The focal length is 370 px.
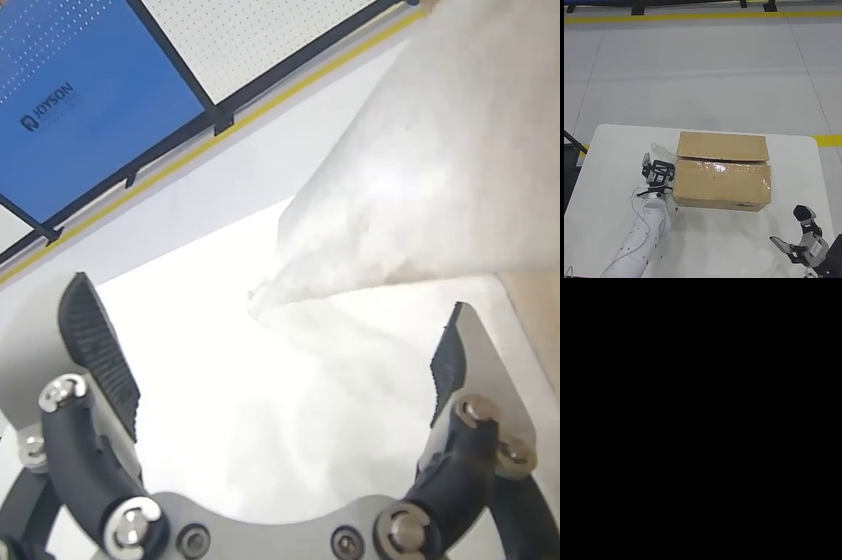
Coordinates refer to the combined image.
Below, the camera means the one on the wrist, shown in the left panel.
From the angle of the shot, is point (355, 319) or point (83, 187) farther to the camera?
point (83, 187)

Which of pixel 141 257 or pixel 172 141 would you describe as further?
pixel 172 141

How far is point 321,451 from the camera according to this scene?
179 millimetres

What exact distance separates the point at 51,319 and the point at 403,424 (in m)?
0.15

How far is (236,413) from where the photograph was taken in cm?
21.7

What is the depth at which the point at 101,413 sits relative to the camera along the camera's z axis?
0.275 ft

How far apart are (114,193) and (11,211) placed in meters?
0.62

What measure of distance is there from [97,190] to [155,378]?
2.26 meters

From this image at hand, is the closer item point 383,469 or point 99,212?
point 383,469

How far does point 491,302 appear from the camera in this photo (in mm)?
182

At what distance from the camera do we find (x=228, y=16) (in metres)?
1.77

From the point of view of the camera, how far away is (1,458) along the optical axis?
31.5 centimetres

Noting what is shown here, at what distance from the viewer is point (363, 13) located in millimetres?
1859

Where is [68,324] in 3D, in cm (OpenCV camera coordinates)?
(-5.2, 1.1, 8.8)

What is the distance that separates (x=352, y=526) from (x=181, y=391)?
0.681ft

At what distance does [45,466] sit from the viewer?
2.89 inches

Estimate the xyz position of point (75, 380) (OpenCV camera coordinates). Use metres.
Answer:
(-0.046, 0.023, 0.080)
